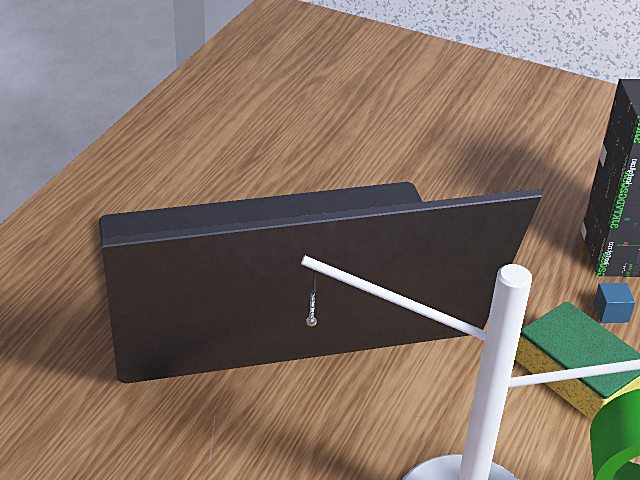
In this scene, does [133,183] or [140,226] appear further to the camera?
[133,183]

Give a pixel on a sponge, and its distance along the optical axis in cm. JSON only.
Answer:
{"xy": [573, 349], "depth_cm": 97.0}

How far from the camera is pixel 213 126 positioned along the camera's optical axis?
1.284m

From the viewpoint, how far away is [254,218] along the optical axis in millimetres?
1137

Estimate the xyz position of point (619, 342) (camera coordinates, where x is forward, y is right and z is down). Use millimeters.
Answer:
(979, 269, 92)

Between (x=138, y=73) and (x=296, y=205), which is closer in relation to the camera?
(x=296, y=205)

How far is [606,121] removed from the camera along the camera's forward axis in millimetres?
1325

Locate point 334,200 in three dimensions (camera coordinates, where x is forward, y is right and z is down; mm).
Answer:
(1165, 15, -42)

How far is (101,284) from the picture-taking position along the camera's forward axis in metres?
1.068

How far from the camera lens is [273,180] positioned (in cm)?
120.8

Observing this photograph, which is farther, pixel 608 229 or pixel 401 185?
pixel 401 185

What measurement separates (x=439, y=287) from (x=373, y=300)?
59 mm

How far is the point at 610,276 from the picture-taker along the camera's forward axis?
1.105 metres

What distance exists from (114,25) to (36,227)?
1.755 meters

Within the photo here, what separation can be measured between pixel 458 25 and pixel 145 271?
81.1 cm

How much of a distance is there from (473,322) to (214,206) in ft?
1.015

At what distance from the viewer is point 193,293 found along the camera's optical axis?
34.21 inches

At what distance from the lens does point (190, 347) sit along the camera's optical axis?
940 mm
